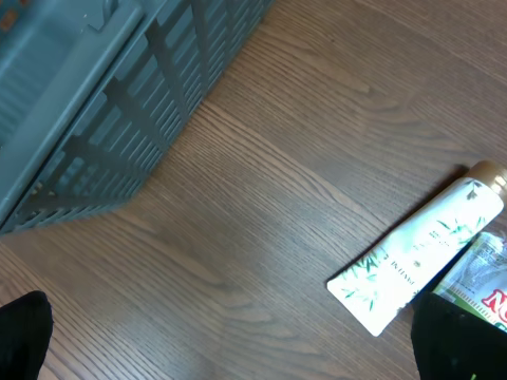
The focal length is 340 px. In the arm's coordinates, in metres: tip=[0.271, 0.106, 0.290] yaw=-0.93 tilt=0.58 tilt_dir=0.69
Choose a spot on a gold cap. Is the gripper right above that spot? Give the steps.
Gold cap: pixel (489, 172)
Spot straight below the gripper: (232, 252)
Error right in the picture ≈ 0.262 m
Error up in the picture ≈ 0.085 m
Picture right, in the arm's axes = (cos(yaw), sin(yaw)) = (cos(-0.93), sin(-0.93)) = (0.598, -0.802)
Picture up, in the arm's axes = (-sin(yaw), cos(yaw)) = (0.802, 0.598)
Move = error right × picture right + error up × picture up = 0.262 × (0.598, -0.802) + 0.085 × (0.802, 0.598) = (0.225, -0.159) m
Target = tip + move = (0.271, 0.106) + (0.225, -0.159) = (0.496, -0.053) m
Length of the move = √(0.225² + (-0.159)²) = 0.276 m
Lined up (within 0.02 m)? 0.276 ≥ 0.02, so no
